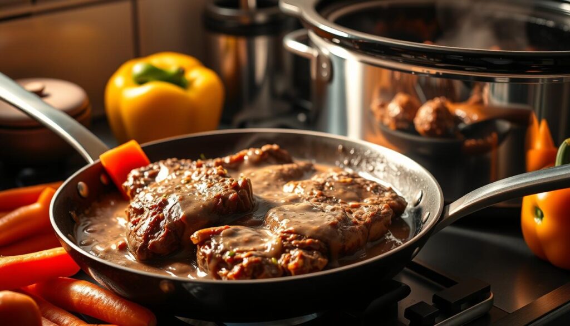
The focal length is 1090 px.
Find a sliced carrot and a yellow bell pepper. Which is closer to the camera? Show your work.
Sliced carrot: at (123, 161), depth ≈ 63.3 cm
Yellow bell pepper: at (163, 97), depth ≈ 78.0 cm
Compare the depths: 63.3 < 78.0
Answer: sliced carrot
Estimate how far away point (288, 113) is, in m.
0.91
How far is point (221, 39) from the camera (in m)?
0.88
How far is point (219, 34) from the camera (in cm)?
87.3
